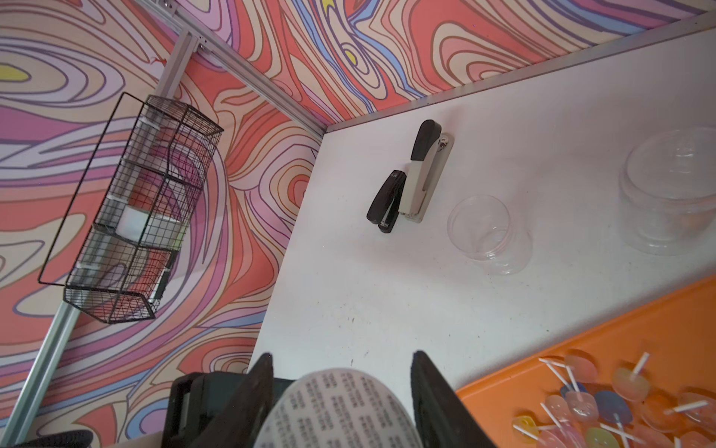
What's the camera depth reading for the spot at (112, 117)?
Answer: 475 millimeters.
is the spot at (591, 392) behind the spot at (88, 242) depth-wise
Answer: No.
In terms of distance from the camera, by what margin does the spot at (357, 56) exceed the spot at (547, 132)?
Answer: 170 millimeters.
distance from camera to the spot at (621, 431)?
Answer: 209 millimeters.
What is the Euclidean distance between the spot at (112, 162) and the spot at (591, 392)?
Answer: 782 millimeters.
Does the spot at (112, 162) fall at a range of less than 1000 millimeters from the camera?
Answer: Yes.
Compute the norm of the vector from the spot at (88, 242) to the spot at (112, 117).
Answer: 225 millimeters.
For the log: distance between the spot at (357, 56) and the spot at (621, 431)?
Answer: 596 millimeters.
